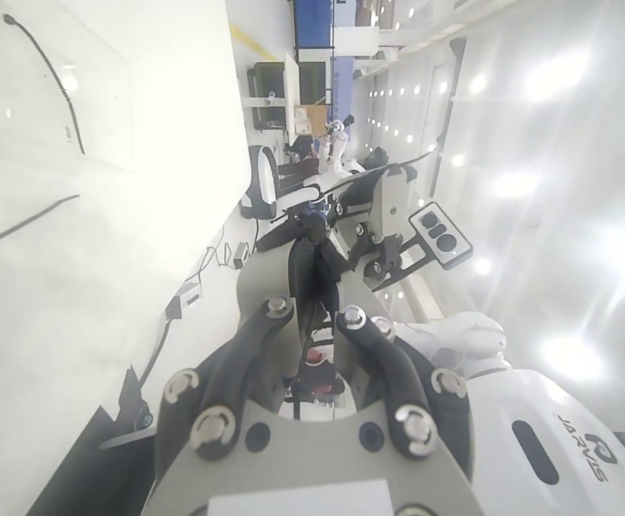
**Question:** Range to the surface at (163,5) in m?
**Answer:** Around 0.3 m.

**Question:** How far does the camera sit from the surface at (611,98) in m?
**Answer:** Estimated at 2.8 m.

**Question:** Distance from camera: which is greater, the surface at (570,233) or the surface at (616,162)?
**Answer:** That would be the surface at (570,233).

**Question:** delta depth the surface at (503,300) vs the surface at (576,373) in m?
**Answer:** Looks like 0.9 m.

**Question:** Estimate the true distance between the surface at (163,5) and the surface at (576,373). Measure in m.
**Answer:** About 4.5 m.

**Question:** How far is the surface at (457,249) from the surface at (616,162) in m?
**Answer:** That's roughly 4.1 m.

